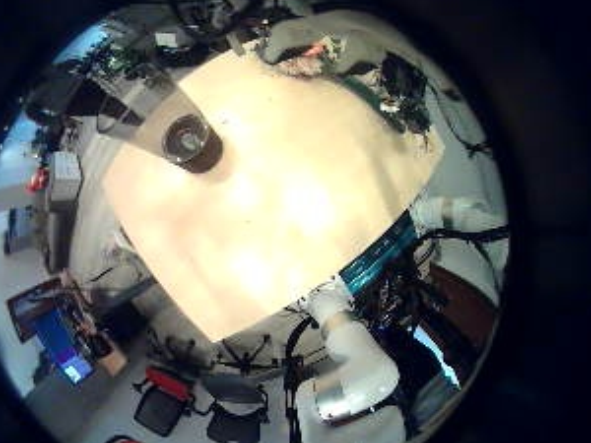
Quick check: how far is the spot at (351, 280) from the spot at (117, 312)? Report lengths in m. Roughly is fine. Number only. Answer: 2.08
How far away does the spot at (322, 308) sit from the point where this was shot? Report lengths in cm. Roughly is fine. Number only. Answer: 34
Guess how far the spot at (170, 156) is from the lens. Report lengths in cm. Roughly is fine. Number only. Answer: 19
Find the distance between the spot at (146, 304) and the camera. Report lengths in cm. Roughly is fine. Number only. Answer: 84
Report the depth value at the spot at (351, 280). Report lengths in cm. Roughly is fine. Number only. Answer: 44
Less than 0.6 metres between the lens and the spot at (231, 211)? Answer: Yes.
